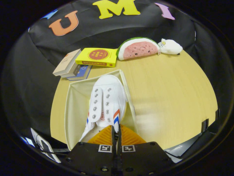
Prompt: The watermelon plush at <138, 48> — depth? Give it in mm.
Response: 408mm

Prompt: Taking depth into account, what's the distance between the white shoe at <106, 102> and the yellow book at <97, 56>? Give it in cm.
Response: 42.8cm

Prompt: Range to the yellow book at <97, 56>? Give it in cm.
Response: 46.6cm

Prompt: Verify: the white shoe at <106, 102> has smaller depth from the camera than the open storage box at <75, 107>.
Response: yep

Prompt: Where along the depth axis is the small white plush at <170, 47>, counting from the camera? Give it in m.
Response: 0.375m

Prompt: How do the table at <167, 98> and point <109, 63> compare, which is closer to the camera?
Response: the table at <167, 98>

